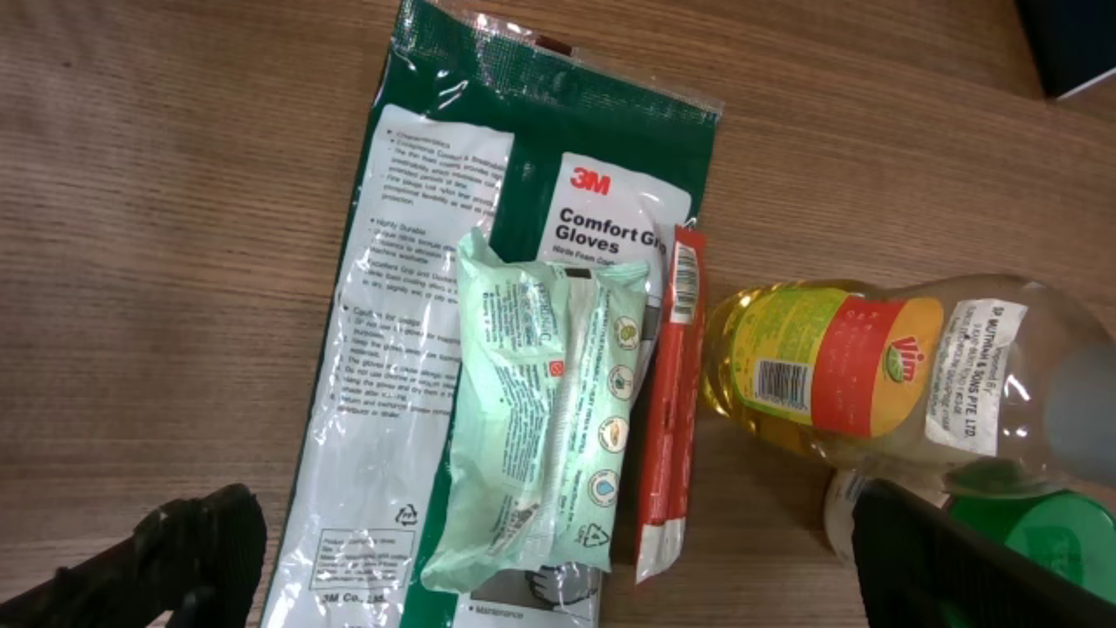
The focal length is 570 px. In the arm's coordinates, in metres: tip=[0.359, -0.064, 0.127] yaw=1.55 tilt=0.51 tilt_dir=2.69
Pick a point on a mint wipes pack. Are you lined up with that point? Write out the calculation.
Mint wipes pack: pixel (532, 419)
Where the gripper would land: (488, 413)
Gap right in the picture ≈ 0.014 m
Gap up in the picture ≈ -0.001 m
Picture right, in the arm's axes = (cos(yaw), sin(yaw)) = (cos(1.55), sin(1.55)) = (0.021, 1.000)
Picture up, in the arm's axes = (-sin(yaw), cos(yaw)) = (-1.000, 0.021)
Move = gap right × picture right + gap up × picture up = 0.014 × (0.021, 1.000) + (-0.001) × (-1.000, 0.021) = (0.001, 0.014) m
New position = tip + move = (0.359, -0.064) + (0.001, 0.014) = (0.360, -0.050) m
Distance to move = √(0.001² + 0.014²) = 0.014 m
Lined up (within 0.02 m)? 0.014 < 0.02, so yes
